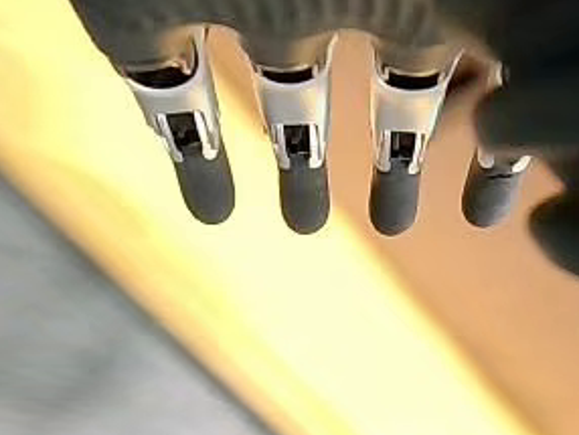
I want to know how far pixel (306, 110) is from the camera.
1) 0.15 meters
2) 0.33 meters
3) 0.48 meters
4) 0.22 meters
1) 0.15 meters
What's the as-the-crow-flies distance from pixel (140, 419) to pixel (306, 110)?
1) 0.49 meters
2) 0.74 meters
1) 0.49 meters
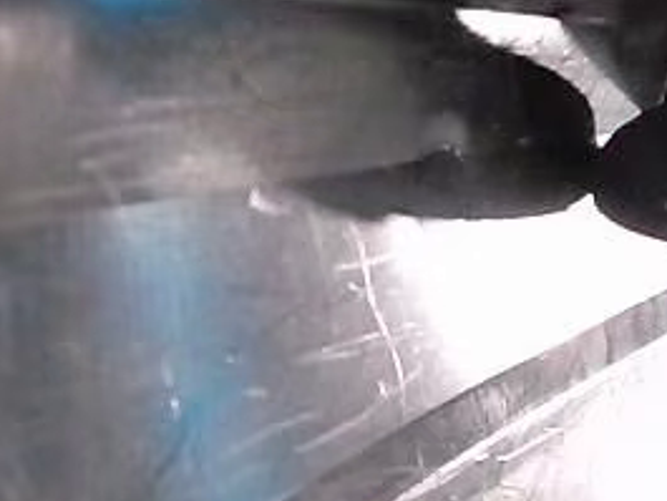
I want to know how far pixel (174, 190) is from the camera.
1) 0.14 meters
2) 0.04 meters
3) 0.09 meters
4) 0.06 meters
3) 0.09 meters
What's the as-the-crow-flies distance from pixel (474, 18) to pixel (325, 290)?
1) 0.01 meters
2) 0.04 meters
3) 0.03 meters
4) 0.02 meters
2) 0.04 meters
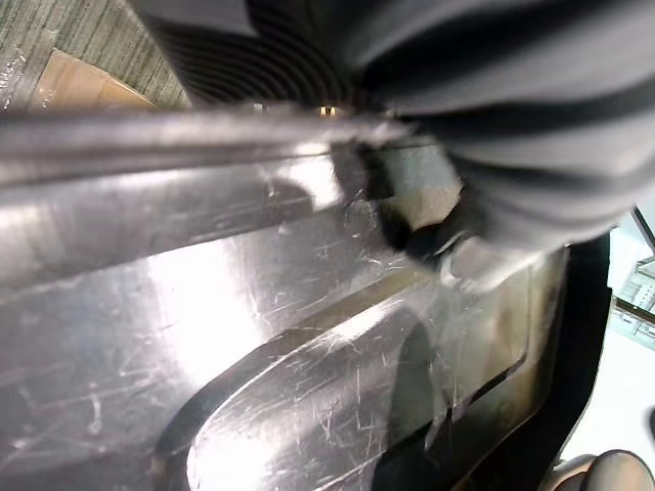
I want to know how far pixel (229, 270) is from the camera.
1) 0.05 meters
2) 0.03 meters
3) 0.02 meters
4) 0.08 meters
4) 0.08 meters
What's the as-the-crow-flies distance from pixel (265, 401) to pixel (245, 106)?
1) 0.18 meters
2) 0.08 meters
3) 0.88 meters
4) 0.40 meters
2) 0.08 meters
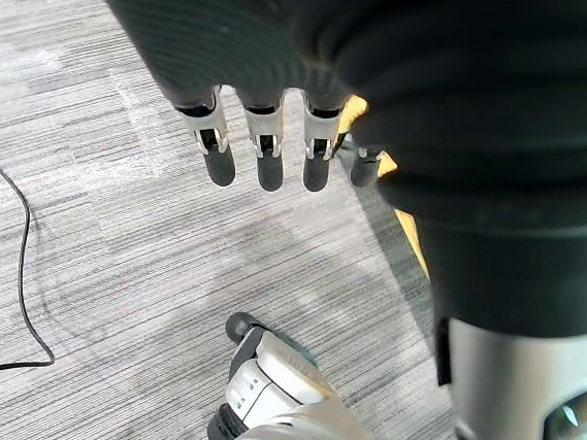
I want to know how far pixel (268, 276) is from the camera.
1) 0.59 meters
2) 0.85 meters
1) 0.59 meters
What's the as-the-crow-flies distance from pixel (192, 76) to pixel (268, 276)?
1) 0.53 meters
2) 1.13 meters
1) 0.53 meters
